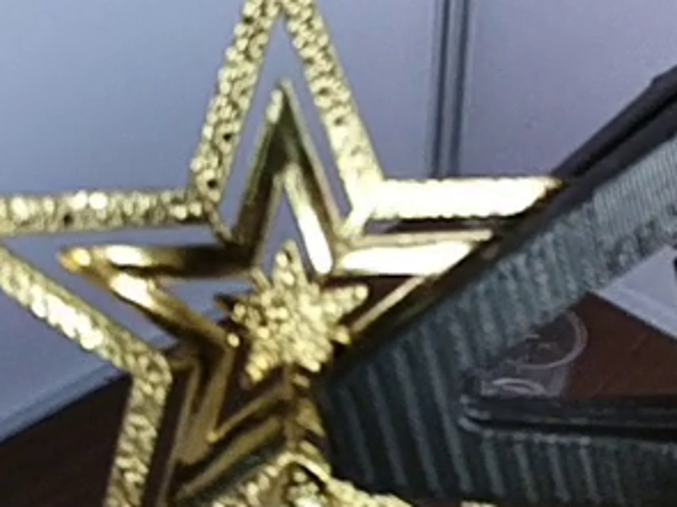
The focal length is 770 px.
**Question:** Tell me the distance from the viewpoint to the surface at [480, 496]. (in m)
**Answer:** 0.085

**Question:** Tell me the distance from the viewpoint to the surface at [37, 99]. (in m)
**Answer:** 0.550

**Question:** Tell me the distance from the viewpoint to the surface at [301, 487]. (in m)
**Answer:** 0.090

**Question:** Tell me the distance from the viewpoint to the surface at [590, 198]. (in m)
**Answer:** 0.079

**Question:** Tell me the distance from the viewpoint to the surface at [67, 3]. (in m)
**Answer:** 0.533

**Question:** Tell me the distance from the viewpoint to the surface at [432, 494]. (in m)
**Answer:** 0.086

